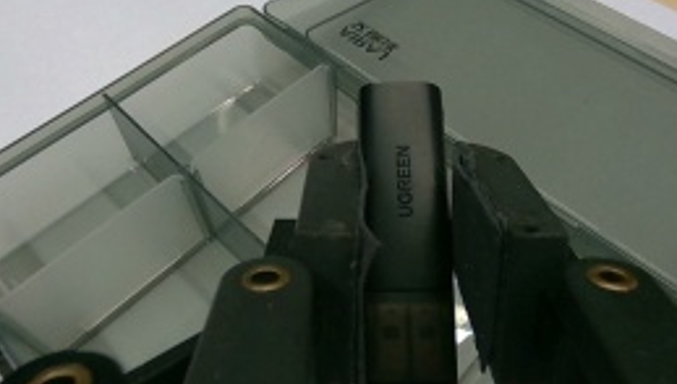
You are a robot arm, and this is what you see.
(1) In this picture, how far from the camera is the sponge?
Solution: This photo doesn't show any sponge.
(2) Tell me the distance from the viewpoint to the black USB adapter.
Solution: 9.0 centimeters
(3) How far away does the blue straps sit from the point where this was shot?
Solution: No blue straps in view, so I can't say.
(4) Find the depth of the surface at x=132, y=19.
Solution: 27.7 centimeters
